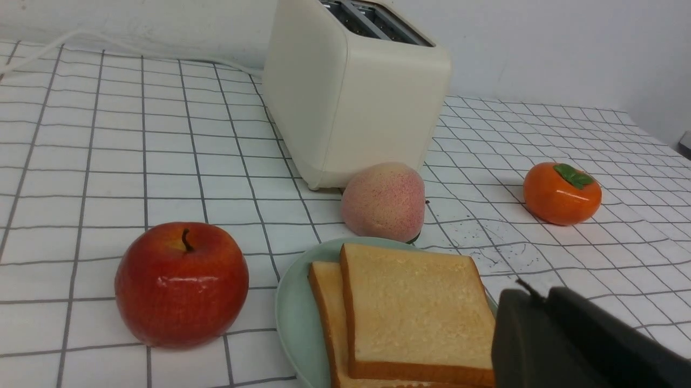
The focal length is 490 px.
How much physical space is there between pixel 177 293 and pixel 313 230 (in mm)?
192

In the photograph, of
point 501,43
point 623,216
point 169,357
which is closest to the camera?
point 169,357

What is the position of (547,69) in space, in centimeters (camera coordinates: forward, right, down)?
(92.6, 37.5, -24.8)

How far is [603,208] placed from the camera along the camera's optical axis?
65.7 centimetres

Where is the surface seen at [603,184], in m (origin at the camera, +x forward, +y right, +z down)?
(0.721, 0.375, -0.023)

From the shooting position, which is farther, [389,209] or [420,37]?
[420,37]

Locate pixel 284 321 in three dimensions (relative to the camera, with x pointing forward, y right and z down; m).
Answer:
(0.345, -0.045, 0.086)

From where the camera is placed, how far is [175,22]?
69.2cm

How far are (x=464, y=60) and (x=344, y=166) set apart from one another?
1.612 feet

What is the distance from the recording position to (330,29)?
43.5 centimetres

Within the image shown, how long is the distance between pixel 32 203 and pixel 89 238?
60 millimetres

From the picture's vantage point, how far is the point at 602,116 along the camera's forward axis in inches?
39.97

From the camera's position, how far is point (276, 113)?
1.862ft

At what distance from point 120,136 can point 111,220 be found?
0.136 metres

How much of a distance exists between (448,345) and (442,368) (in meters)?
0.020

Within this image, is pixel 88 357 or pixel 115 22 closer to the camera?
pixel 88 357

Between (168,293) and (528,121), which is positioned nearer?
(168,293)

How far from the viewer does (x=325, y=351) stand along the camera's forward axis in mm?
340

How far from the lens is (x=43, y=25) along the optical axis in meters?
0.641

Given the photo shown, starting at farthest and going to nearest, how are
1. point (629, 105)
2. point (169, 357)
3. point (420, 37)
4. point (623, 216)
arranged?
1. point (629, 105)
2. point (623, 216)
3. point (420, 37)
4. point (169, 357)

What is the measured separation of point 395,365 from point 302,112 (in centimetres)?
27.3

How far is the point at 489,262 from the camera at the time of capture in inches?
19.16

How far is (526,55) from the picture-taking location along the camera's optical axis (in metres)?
0.892
